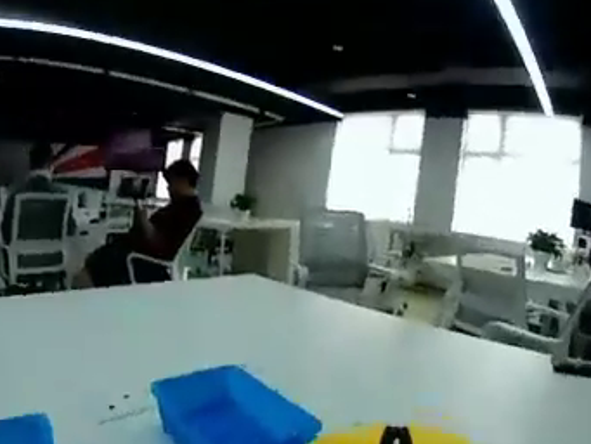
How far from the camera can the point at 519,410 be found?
14.67 inches

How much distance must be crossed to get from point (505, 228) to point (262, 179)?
3874mm

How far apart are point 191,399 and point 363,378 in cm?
24.6

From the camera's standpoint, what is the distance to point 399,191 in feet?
15.582

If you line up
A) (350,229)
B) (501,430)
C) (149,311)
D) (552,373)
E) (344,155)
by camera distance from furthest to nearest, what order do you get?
1. (344,155)
2. (350,229)
3. (149,311)
4. (552,373)
5. (501,430)

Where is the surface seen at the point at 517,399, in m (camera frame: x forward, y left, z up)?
(0.401, -0.305, -0.253)

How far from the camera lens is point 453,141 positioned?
4.293 m

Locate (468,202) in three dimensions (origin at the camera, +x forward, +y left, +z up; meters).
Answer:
(4.166, -2.133, 0.279)

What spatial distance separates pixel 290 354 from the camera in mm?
547

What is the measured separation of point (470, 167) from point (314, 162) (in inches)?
91.74

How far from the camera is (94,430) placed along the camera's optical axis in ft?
0.983

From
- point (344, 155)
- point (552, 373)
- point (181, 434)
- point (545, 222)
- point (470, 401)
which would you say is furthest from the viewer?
point (344, 155)

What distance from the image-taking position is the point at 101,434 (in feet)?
0.976

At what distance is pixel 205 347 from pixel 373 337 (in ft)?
1.001

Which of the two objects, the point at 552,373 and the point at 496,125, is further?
the point at 496,125

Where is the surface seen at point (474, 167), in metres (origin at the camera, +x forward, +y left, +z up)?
(4.132, -2.189, 0.727)

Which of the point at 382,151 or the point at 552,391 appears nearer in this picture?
the point at 552,391

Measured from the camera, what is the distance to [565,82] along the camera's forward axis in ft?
9.069

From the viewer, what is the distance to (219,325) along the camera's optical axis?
0.638 metres

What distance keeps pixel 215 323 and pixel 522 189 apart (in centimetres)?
422.8

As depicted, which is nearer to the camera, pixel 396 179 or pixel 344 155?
pixel 396 179

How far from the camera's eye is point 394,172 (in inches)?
189.34

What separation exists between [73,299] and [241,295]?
15.33 inches
